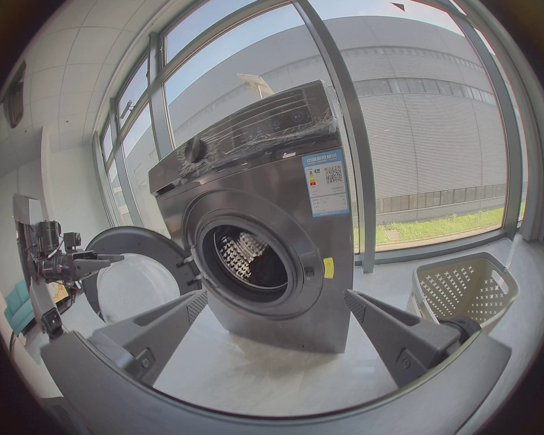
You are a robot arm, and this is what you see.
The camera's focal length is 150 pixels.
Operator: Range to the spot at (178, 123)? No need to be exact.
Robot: 43in
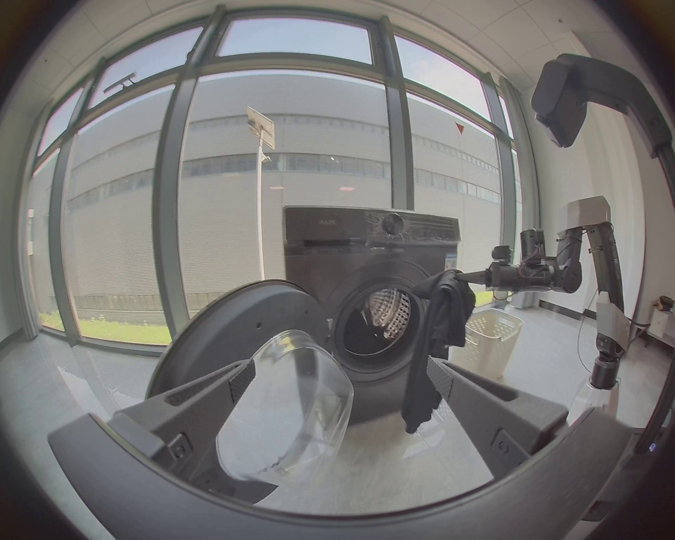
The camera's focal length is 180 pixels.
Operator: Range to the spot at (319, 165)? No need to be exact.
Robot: 41in
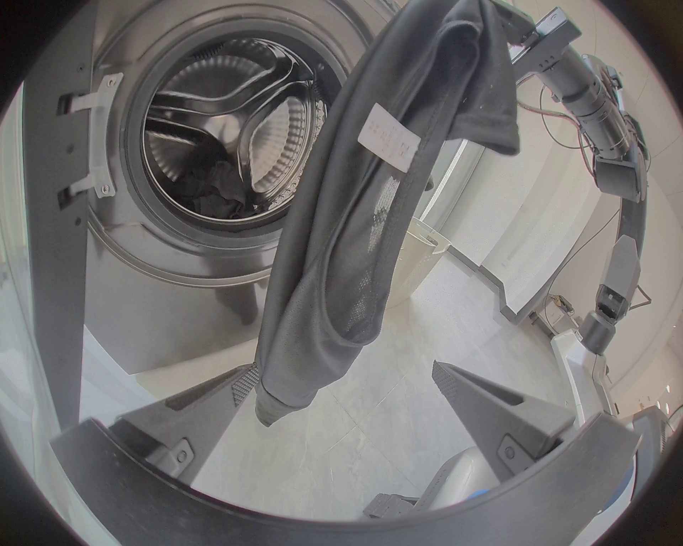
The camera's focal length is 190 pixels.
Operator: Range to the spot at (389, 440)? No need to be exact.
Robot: 14in
